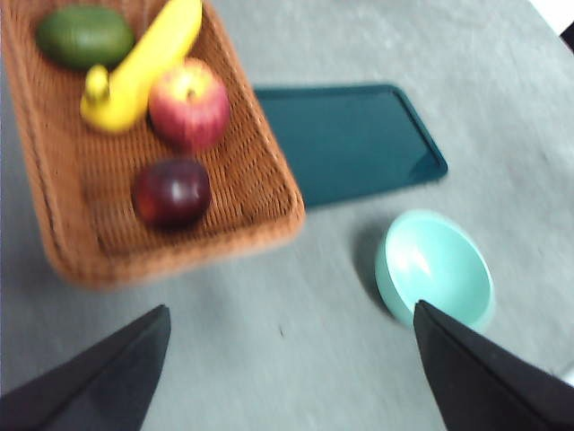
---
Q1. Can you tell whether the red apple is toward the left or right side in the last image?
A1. left

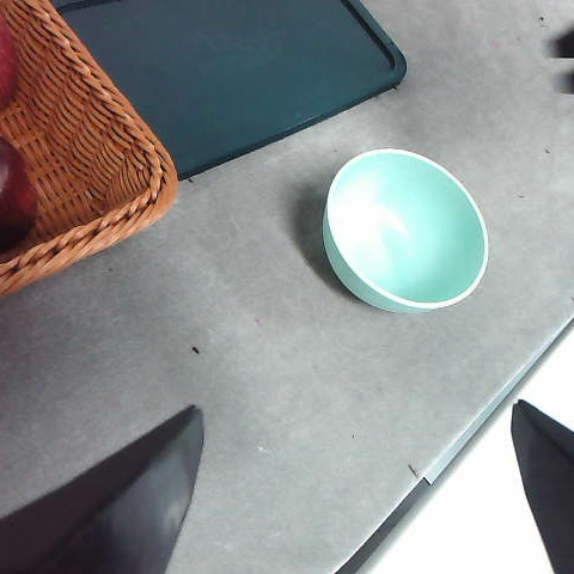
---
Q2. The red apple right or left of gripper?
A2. left

